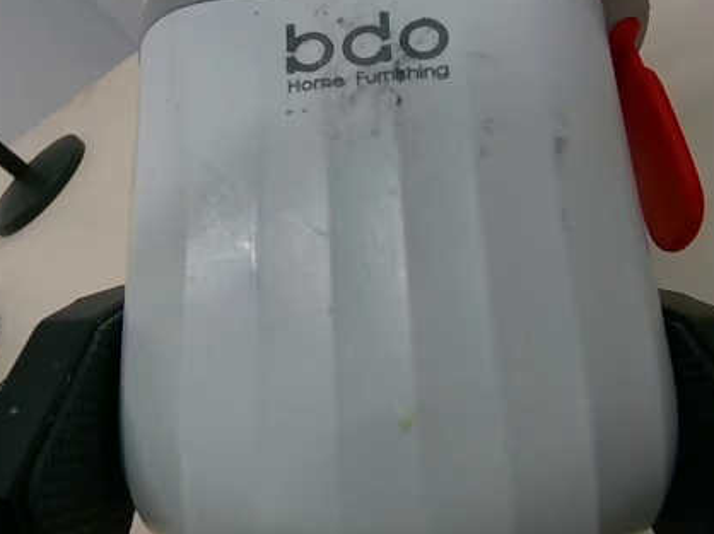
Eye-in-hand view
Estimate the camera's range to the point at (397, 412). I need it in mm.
The camera is separated from the point at (397, 412) by 64 millimeters.
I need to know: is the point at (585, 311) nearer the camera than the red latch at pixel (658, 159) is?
yes
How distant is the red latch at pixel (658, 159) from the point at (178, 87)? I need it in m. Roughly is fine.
Measured in 3D, the distance from the point at (178, 87) to the red latch at pixel (658, 159) is 0.07 meters.
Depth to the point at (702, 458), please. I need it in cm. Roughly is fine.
Along the camera's viewing axis, the point at (702, 458) is 7 centimeters out.
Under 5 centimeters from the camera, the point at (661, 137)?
no
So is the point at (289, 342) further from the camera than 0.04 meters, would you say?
yes
